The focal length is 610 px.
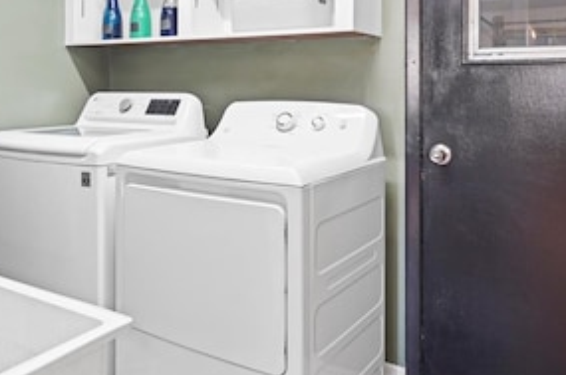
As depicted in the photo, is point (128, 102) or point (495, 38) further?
point (128, 102)

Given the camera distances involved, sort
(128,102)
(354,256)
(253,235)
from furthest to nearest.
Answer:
(128,102), (354,256), (253,235)

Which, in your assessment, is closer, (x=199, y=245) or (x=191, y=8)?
(x=199, y=245)

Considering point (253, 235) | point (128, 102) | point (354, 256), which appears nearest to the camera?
point (253, 235)

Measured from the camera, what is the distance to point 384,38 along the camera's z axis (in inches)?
96.3

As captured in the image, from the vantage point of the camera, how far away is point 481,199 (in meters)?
2.37

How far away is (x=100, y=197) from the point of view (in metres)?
2.11

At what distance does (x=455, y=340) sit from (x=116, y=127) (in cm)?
162

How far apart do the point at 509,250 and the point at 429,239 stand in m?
0.27

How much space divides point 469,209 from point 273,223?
0.92 meters

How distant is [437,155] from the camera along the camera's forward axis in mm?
2417

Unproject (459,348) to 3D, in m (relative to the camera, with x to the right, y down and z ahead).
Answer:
(0.63, 0.58, 2.50)

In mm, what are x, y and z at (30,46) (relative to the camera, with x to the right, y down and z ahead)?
(-1159, -641, 2598)

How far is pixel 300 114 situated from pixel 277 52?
0.37 meters

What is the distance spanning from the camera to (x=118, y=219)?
2.10 metres

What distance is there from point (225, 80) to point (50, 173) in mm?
940

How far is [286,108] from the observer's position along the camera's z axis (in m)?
2.47

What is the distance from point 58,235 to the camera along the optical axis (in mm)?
2212

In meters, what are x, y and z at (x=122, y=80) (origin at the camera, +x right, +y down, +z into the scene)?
(-0.84, -0.56, 3.05)

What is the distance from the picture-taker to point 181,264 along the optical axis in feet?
6.44

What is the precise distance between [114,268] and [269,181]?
756 mm

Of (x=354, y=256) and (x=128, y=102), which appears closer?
(x=354, y=256)

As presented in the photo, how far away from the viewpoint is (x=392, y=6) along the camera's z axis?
7.88 feet
